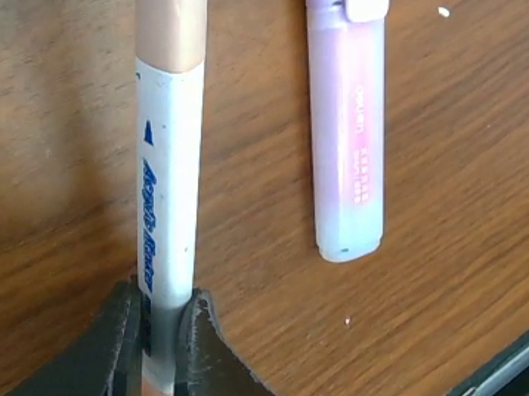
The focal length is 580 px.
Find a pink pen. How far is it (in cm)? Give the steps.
Pixel: (349, 96)
Opposite edges: (309, 53), (384, 53)
Apparent span = 384 - 309 = 75 px
Real span: about 2.2 cm
Distance = focal length * real span / apparent span = 580 * 2.2 / 75 = 17.0 cm
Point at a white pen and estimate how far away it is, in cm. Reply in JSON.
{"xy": [164, 172], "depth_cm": 10.8}
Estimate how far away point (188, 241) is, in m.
0.12
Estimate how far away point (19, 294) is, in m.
0.15
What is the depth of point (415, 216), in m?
0.21
